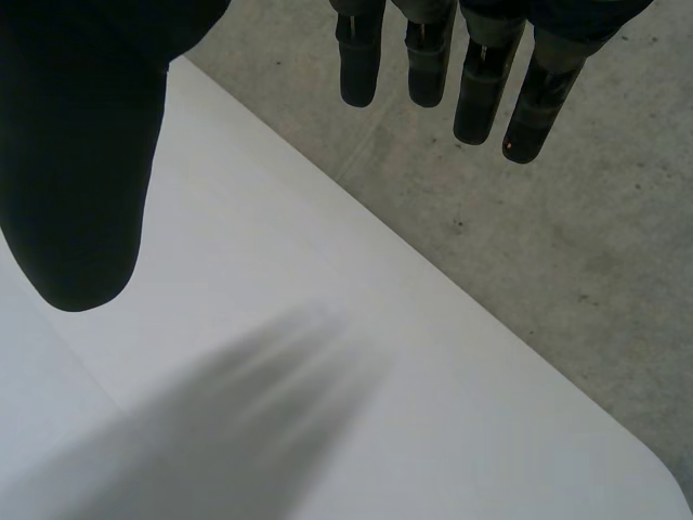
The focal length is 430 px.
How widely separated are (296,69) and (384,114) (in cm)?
18.3

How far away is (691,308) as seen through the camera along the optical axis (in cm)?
55.3

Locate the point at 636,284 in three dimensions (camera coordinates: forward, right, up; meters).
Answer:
(0.575, 0.399, -0.038)

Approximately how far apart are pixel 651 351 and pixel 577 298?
0.115 metres

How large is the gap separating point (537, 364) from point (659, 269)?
0.203 meters

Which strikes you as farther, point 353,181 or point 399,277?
point 353,181

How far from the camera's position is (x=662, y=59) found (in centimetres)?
52.3

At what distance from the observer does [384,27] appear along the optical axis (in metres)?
0.658

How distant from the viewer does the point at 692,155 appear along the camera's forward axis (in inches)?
20.73

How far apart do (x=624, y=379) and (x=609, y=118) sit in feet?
1.189

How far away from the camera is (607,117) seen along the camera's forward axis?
55.6 cm

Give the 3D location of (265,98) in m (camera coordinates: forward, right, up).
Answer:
(0.770, -0.139, 0.287)

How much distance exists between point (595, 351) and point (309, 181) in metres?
0.490

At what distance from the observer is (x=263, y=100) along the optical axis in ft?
2.530

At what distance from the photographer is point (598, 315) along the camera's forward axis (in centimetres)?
60.0

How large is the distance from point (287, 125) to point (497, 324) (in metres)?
0.486

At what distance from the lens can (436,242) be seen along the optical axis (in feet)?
2.235

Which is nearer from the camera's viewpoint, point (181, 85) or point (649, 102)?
point (649, 102)

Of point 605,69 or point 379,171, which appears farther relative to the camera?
point 379,171

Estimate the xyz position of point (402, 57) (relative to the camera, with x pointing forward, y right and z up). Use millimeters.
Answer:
(655, 92, 306)

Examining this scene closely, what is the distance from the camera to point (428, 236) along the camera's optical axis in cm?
68.6
